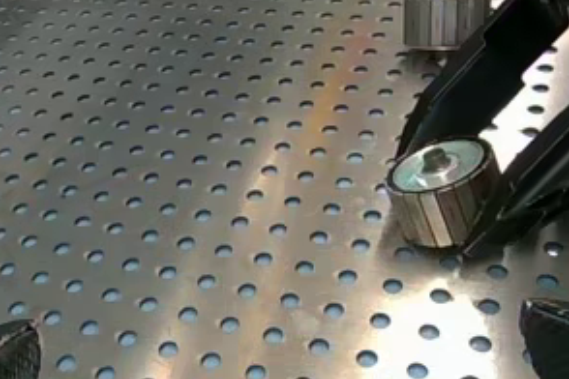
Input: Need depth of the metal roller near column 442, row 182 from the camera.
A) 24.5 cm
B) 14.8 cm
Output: A
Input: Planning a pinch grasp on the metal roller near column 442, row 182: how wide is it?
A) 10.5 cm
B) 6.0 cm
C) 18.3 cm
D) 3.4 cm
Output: D
